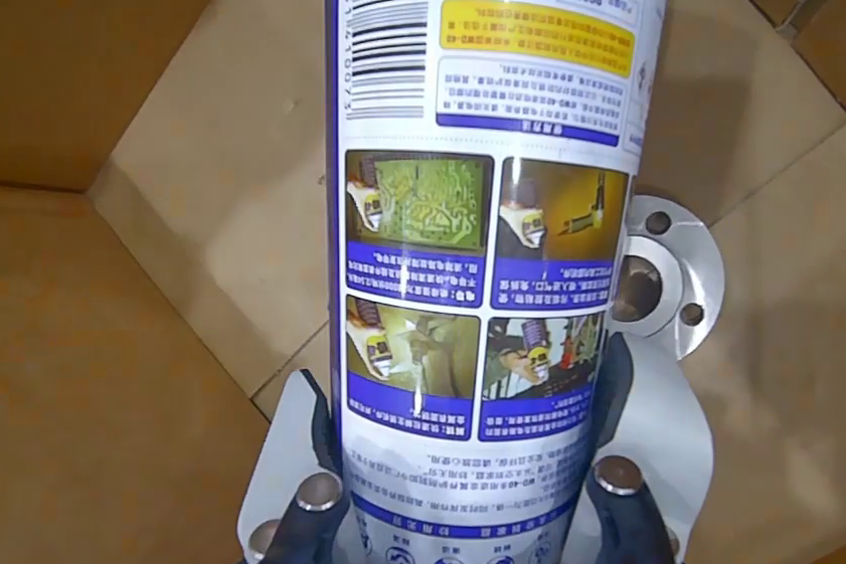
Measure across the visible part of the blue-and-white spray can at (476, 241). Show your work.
Physical size ≈ 5.2 cm
Edges: (334, 241), (624, 241)
Size in the image = 624 - 334 = 290 px
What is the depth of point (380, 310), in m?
0.083
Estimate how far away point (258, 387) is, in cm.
20.2
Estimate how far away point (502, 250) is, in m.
0.076
